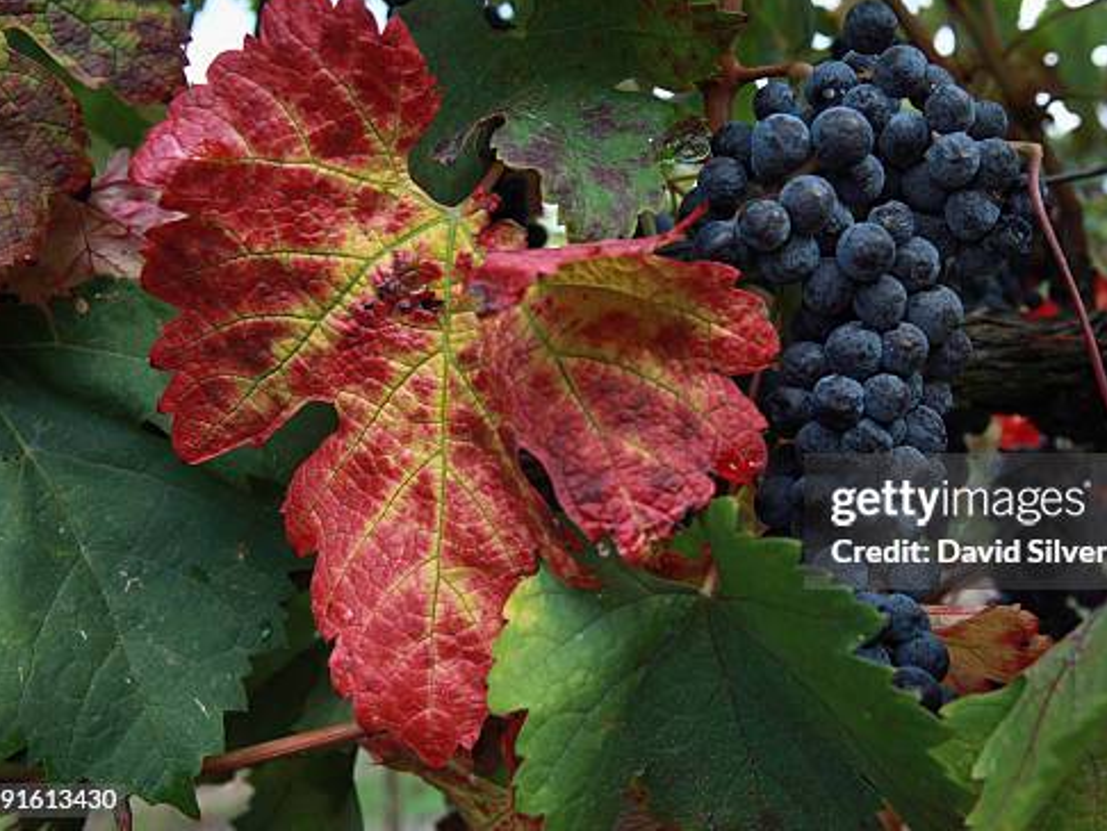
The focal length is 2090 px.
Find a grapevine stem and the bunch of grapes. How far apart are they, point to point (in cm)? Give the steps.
Grapevine stem: at (1092, 338), depth ≈ 57.7 cm
Bunch of grapes: at (864, 247), depth ≈ 53.3 cm
Difference in the image plane ≈ 7.0 cm
Depth difference = 57.7 - 53.3 = 4.4 cm
Distance = sqrt(difference in the image plane^2 + depth difference^2) = sqrt(7.0^2 + 4.4^2) = 8.3 cm
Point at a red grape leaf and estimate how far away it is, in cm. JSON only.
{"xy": [420, 360], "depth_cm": 54.6}
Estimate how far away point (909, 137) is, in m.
0.544
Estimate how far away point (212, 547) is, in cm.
58.7
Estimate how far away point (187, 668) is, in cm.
56.8
